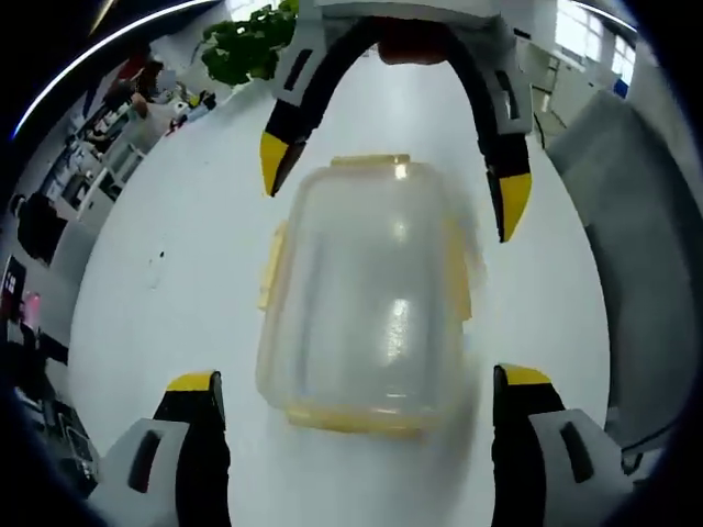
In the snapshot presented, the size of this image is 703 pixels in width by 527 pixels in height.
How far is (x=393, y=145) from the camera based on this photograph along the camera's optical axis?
28.1 centimetres

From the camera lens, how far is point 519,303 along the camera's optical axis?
0.17m

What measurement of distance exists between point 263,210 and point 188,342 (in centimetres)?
18.4

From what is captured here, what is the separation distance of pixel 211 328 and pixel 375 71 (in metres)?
0.63

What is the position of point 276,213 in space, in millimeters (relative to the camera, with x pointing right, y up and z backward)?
(-96, 60, -258)

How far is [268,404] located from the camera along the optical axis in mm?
167

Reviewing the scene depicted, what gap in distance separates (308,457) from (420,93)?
0.56 meters

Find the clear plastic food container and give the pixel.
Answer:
(368, 296)

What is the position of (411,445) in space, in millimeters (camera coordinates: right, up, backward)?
(42, -141, -138)

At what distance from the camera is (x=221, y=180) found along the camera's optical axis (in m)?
0.32

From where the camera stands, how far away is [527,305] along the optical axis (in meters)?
0.17

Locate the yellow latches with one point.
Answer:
[272, 267]

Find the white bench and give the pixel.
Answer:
[155, 296]

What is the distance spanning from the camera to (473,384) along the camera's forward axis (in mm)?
151

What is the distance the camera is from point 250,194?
0.28 m

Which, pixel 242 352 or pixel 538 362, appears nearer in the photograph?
pixel 538 362

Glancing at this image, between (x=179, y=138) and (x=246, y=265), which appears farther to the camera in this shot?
(x=179, y=138)

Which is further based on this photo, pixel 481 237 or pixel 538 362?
pixel 481 237

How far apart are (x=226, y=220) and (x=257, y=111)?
344 millimetres

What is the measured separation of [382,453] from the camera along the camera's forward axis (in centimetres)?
13.8
